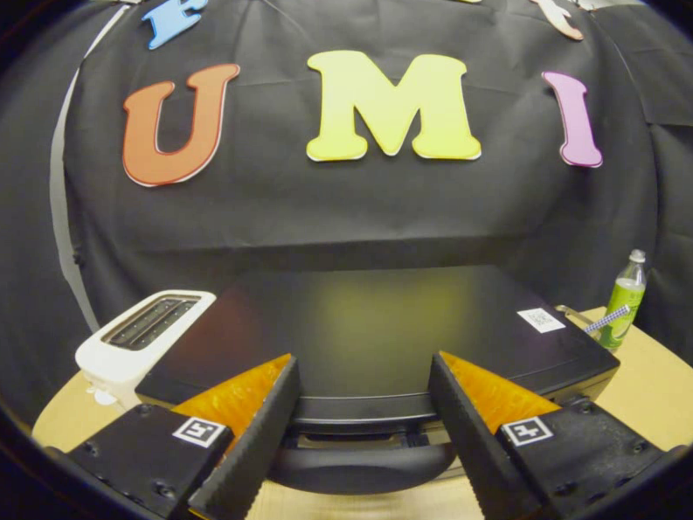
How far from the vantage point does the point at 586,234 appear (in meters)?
0.519

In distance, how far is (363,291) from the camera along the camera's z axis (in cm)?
27.8

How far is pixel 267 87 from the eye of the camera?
0.481 meters

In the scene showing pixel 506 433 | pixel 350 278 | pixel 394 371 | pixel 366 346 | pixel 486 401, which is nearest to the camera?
pixel 506 433

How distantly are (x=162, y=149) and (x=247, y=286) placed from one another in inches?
18.53

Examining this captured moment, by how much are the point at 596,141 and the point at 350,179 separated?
628 millimetres

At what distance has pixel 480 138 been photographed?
491 millimetres

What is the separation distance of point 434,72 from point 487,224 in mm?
405

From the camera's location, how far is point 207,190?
1.663 ft

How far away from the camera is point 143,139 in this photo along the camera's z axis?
48.0 centimetres

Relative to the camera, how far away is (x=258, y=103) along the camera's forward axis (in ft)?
1.587

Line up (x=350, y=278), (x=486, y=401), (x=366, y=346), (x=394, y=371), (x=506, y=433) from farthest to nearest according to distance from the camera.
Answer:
(x=350, y=278), (x=366, y=346), (x=394, y=371), (x=486, y=401), (x=506, y=433)

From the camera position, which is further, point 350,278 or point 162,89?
point 162,89

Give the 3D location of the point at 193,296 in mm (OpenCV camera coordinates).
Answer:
(-218, 59, 363)

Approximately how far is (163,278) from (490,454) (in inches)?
25.89

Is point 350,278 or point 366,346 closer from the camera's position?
point 366,346

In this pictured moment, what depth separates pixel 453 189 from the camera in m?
0.505

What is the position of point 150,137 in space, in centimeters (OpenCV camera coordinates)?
(-45.4, -31.4, 48.1)

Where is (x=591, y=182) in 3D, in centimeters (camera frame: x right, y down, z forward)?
(59.2, -22.0, 48.3)

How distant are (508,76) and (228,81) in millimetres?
650

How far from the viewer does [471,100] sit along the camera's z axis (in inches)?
19.02

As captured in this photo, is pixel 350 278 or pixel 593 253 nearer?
pixel 350 278

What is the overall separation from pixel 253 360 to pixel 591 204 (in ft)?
2.523
